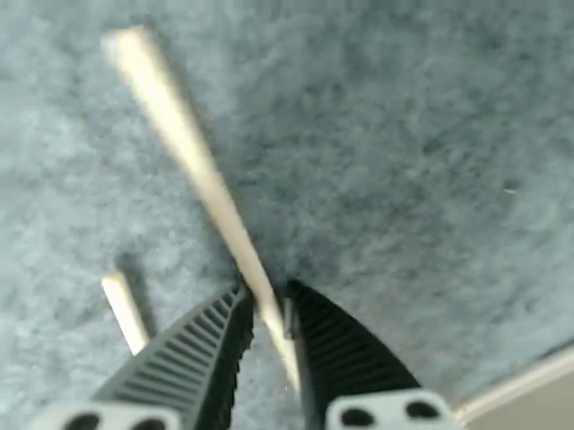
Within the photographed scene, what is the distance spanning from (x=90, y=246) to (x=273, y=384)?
9.1 centimetres

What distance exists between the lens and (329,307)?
110mm

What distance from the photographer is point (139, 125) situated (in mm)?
105

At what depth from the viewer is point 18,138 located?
10.7 centimetres

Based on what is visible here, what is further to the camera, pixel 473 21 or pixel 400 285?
pixel 400 285

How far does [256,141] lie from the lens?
4.34 inches

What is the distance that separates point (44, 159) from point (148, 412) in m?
0.073

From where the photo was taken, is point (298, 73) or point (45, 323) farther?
point (45, 323)

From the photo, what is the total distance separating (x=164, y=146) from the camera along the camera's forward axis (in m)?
0.108

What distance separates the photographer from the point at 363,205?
12.2 centimetres

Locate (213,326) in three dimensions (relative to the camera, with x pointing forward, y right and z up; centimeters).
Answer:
(10.2, -1.6, -2.9)

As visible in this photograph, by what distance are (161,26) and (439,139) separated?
0.076 m

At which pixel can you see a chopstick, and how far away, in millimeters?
[193, 161], 108 millimeters

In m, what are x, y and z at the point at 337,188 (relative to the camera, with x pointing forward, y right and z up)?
(0.119, 0.018, 0.006)

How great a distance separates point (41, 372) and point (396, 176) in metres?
0.148

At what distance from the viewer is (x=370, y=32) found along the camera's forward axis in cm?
9.5

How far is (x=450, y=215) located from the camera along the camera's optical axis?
0.125 m
